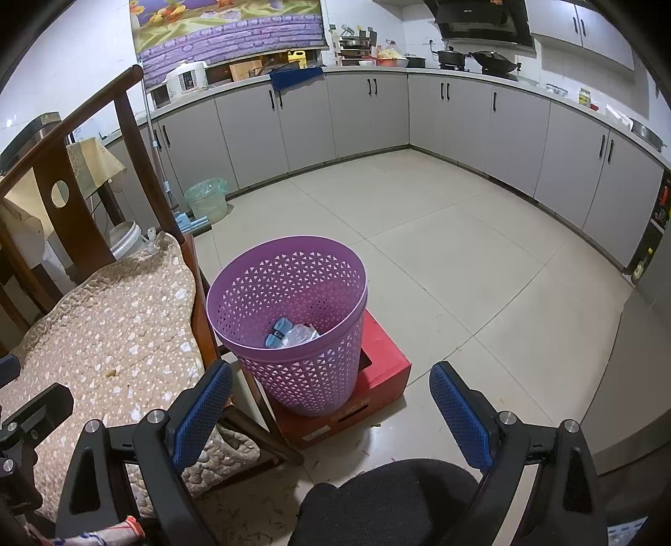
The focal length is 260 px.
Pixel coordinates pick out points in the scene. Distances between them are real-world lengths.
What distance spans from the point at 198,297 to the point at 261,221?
1.068 metres

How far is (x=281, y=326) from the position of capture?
18.77 inches

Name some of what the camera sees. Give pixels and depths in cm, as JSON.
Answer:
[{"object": "purple basket", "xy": [289, 324], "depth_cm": 48.5}]

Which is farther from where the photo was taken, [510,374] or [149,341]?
[510,374]

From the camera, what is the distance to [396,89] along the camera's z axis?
1.590 metres

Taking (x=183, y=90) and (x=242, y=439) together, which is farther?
(x=183, y=90)

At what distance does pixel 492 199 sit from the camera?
51.73 inches

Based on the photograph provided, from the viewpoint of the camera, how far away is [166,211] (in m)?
0.381

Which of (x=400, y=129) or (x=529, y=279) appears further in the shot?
(x=400, y=129)

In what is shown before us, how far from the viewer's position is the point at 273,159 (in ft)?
5.129

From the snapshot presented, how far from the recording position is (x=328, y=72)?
1.296 m

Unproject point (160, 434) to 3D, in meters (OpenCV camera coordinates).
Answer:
(-0.050, 0.043, 0.055)

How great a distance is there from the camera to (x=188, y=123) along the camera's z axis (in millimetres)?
1114

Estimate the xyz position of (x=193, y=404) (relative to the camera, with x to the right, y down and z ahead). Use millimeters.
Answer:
(-46, 39, 73)

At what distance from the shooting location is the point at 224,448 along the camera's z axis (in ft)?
0.636

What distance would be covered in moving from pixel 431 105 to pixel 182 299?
2.161 m

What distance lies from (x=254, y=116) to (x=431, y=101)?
1347 mm

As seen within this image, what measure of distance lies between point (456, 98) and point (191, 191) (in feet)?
6.273
